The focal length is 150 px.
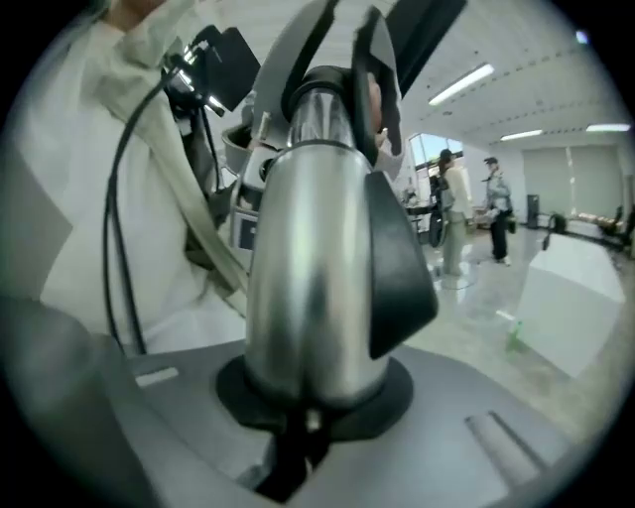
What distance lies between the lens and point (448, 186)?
1224mm

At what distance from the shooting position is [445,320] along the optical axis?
3.218 feet

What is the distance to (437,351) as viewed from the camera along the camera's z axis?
0.768m

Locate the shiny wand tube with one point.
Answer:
(309, 269)

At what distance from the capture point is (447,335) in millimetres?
847

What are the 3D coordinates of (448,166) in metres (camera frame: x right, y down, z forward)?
(1.414, -0.955, 1.187)

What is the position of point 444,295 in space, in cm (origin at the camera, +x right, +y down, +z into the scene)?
(132.1, 44.2, 128.8)

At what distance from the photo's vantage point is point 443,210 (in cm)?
134.9

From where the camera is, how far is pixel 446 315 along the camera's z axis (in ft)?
3.393

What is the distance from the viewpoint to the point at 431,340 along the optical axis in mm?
870

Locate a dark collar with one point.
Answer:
(238, 395)

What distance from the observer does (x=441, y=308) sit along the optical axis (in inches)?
44.80
